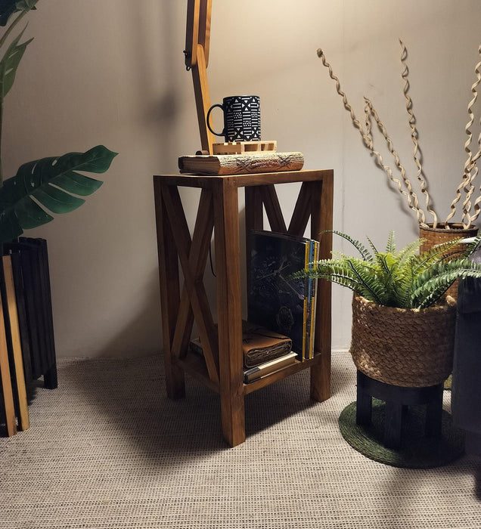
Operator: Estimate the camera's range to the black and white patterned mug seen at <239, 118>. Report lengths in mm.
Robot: The black and white patterned mug seen at <239, 118> sits about 1520 mm away.
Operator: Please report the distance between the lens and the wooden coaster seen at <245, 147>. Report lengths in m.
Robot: About 1.499 m.
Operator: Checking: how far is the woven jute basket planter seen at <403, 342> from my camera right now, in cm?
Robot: About 141.1 cm from the camera.
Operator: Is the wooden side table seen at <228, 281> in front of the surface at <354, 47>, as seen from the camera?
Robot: Yes
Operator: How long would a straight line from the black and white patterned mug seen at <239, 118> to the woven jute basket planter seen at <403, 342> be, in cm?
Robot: My estimate is 57.1 cm.
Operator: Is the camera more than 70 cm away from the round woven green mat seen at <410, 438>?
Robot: Yes
